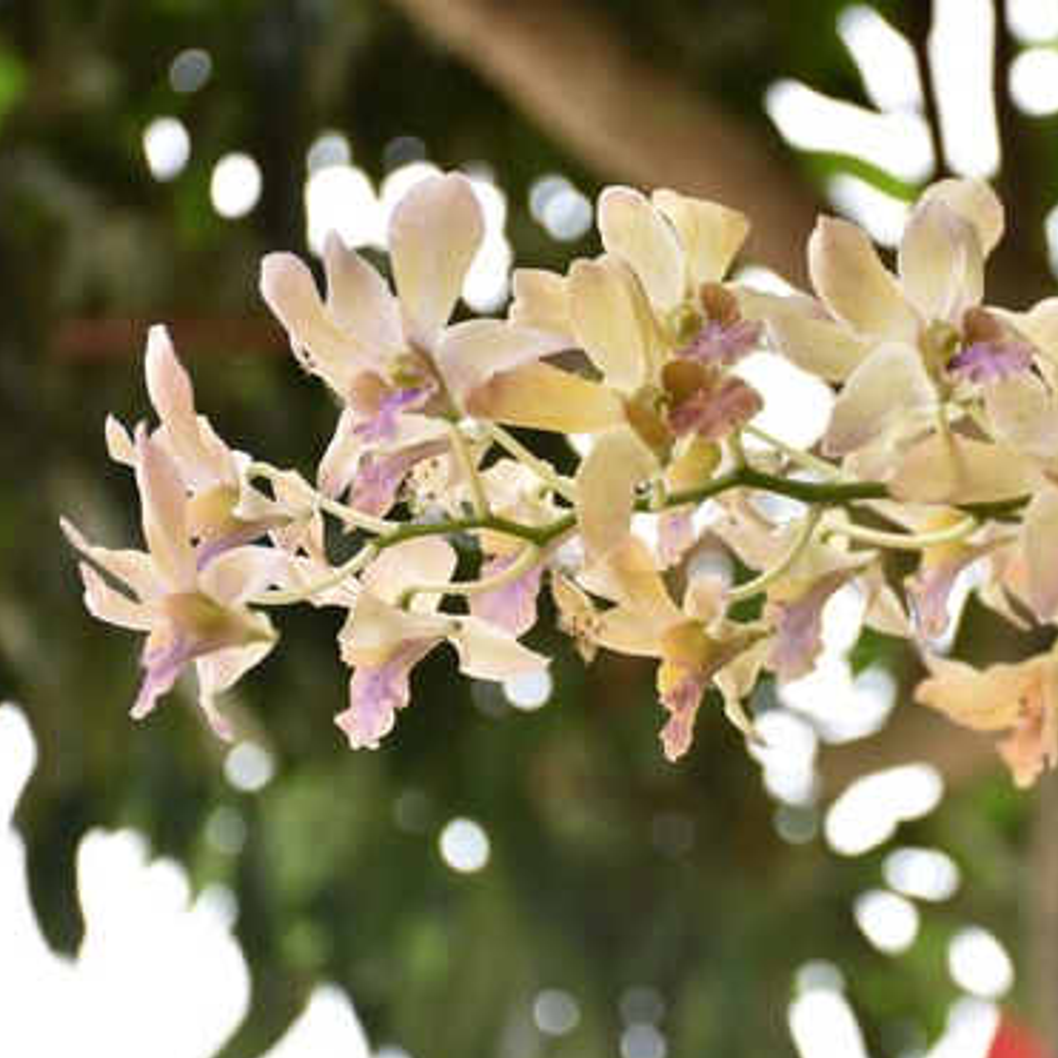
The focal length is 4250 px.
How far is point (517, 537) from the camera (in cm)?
92.9
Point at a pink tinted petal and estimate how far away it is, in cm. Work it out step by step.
Location: (434, 252)
Endpoints: (417, 346), (446, 175)
Size in pixels = √((446 − 417)² + (346 − 175)²) = 173 px
Real size ≈ 3.7 cm
Distance from the camera = focal length × real size / size in pixels = 4250 × 3.7 / 173 = 90.9 cm
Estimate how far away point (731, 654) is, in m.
0.950
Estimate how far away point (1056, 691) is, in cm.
102.2
